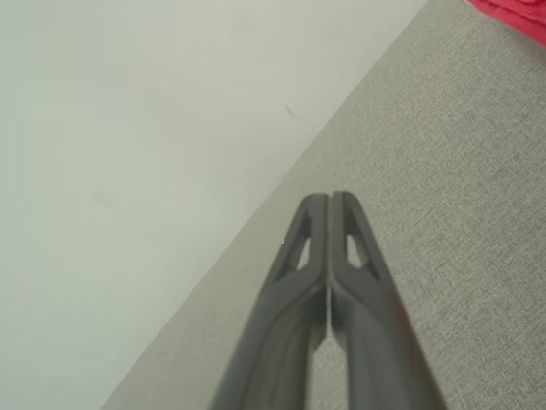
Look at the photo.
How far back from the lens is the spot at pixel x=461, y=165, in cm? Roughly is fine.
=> Maybe 27 cm.
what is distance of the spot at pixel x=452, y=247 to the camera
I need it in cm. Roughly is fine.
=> Looks like 25 cm.
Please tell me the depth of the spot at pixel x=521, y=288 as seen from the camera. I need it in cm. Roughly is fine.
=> 20 cm, roughly.
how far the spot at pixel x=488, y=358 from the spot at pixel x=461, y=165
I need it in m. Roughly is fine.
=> That's roughly 0.12 m.
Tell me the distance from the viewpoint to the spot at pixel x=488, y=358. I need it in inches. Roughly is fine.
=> Its depth is about 8 in.
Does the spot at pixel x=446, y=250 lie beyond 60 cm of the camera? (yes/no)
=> no
